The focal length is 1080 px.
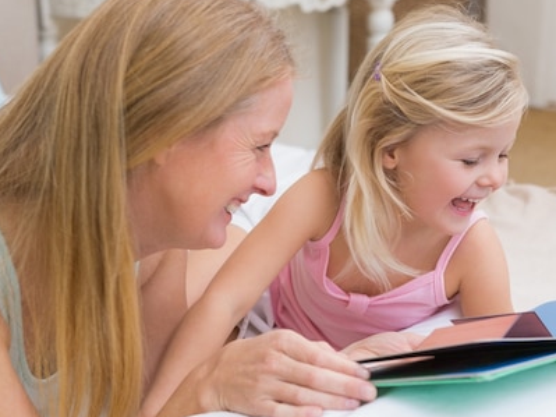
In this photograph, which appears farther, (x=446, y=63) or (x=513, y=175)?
(x=513, y=175)

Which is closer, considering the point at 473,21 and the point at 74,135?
the point at 74,135

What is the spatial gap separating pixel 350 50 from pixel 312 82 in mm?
770

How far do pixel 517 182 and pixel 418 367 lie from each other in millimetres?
2582

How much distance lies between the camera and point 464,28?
132cm

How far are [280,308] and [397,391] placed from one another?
569 millimetres

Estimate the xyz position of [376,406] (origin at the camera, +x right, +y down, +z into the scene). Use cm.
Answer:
(8, 16, 90)

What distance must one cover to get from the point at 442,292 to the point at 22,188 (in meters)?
0.58

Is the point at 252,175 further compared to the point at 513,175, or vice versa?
the point at 513,175

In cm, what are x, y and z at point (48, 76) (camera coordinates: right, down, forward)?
(-21, -12, 99)

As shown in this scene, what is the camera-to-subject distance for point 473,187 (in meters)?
1.28

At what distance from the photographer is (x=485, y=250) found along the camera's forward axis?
4.41 ft

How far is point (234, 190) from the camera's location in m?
1.01

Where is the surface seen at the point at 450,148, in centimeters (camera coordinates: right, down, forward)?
(20, -7, 127)

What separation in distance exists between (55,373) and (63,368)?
0.42 feet

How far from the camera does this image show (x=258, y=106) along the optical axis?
3.33ft

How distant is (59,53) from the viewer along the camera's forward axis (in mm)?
996

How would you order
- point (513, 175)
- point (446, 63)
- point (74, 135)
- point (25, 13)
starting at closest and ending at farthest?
point (74, 135)
point (446, 63)
point (25, 13)
point (513, 175)

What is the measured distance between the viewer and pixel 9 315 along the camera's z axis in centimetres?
103

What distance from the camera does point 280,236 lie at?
51.5 inches

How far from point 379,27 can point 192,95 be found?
6.89ft

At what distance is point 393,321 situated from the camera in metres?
1.38

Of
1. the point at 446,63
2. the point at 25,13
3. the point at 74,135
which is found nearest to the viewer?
the point at 74,135
